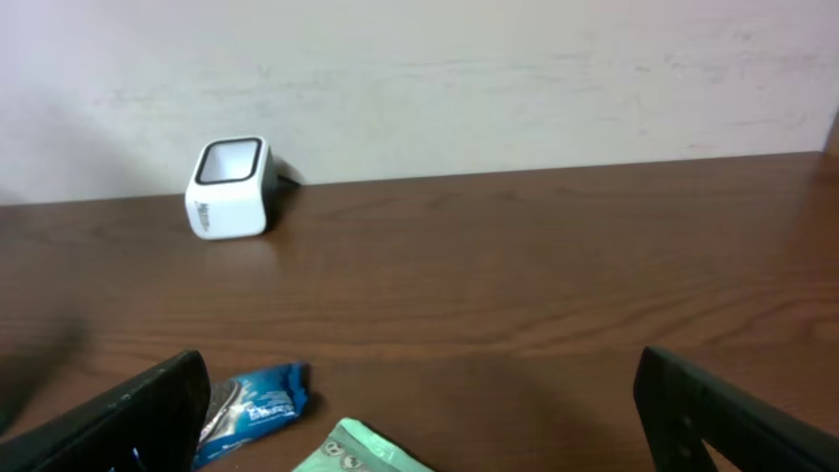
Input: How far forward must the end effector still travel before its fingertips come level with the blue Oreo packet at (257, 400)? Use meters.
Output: ~0.126 meters
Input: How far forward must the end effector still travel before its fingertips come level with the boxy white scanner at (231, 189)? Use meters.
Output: ~0.386 meters
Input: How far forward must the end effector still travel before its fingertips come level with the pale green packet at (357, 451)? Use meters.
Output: ~0.099 meters
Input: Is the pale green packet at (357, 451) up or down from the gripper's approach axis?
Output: Down
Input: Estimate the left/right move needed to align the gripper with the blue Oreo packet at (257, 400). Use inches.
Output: 3.9 inches to the left
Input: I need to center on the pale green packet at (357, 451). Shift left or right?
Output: Left
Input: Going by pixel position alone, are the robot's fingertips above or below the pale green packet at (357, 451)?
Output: Above
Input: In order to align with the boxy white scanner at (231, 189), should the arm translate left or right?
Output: Left
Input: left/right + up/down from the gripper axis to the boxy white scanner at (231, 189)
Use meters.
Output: 0.212 meters to the left / 0.083 meters down
